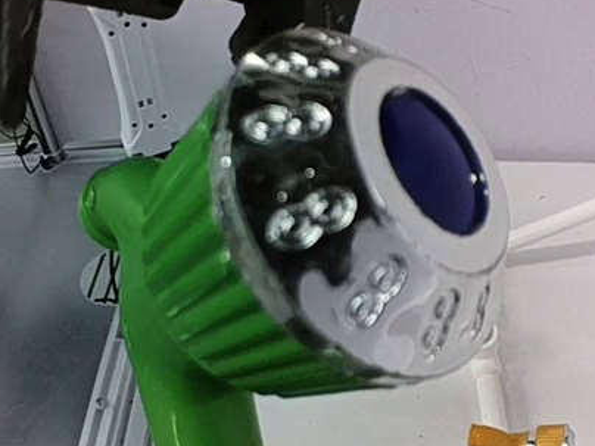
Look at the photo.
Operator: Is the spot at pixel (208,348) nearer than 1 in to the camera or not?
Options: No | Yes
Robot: No
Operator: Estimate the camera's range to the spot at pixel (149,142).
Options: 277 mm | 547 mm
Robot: 547 mm
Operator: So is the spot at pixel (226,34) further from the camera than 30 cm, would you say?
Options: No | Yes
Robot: Yes
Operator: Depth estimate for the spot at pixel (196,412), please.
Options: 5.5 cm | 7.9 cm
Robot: 7.9 cm
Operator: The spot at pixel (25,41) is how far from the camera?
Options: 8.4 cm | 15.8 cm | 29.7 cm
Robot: 8.4 cm
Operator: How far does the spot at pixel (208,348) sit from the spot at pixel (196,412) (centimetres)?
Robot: 1.9 cm
